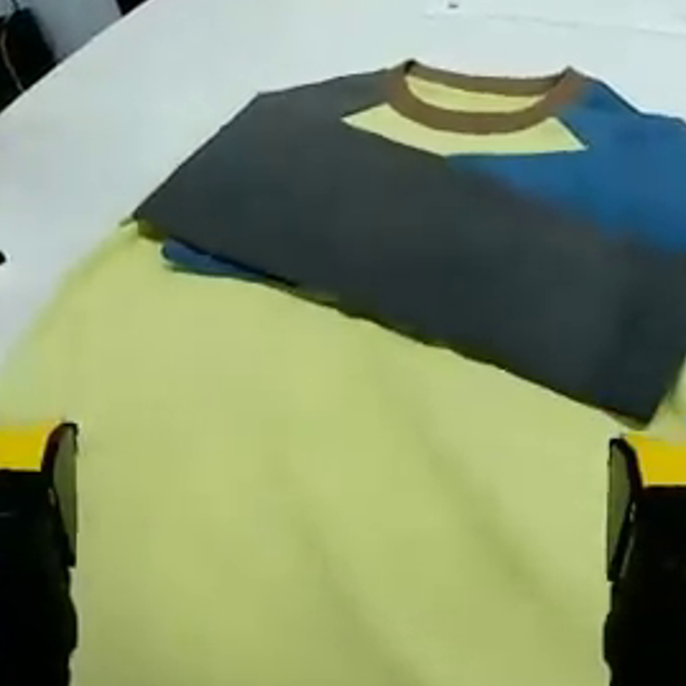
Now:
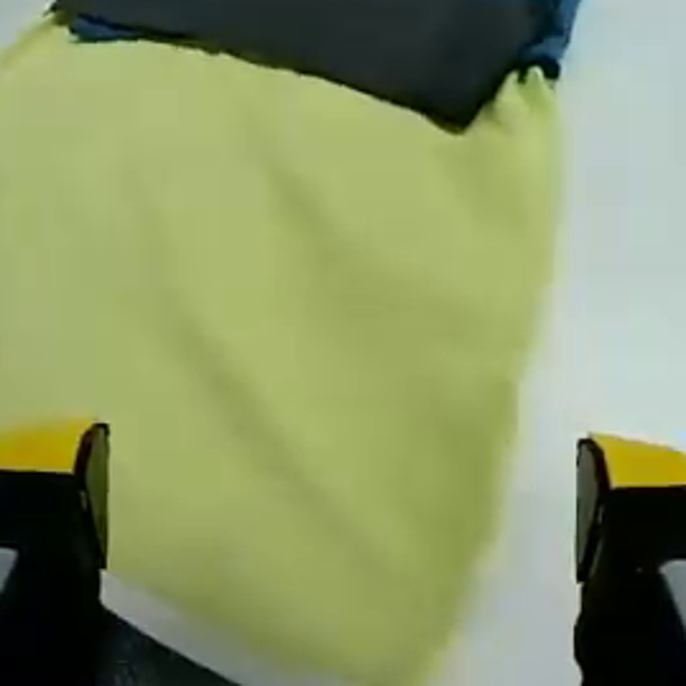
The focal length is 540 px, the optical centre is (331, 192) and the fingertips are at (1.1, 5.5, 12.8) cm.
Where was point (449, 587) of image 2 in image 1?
out of view
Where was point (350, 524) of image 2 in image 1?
out of view
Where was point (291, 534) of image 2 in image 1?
out of view
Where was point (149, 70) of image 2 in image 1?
[268, 324]
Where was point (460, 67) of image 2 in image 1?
[643, 357]
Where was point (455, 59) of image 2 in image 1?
[635, 346]
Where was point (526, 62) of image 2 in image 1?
out of view
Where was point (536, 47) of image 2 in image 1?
out of view
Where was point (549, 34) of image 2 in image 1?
out of view
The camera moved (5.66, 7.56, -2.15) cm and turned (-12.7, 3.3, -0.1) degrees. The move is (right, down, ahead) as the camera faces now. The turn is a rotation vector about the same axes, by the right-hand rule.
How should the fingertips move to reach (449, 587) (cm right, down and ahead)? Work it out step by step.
Same point in image 1: out of view, so can't triangulate
Depth ≈ 11.7 cm
Right of the camera ≈ 3.3 cm
Down from the camera ≈ 10.9 cm
Offset = (right, down, depth) − fingertips = (3.3, 10.9, 11.7) − (1.1, 5.5, 12.8) = (2.2, 5.4, -1.1) cm
If I closed now, would that point be between the fingertips? no
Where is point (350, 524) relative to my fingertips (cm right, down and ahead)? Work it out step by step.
Same point in image 1: out of view, so can't triangulate
Depth ≈ 13.3 cm
Right of the camera ≈ 0.5 cm
Down from the camera ≈ 9.5 cm
Offset = (right, down, depth) − fingertips = (0.5, 9.5, 13.3) − (1.1, 5.5, 12.8) = (-0.6, 4.0, 0.5) cm
If I closed now, would that point be between the fingertips? no
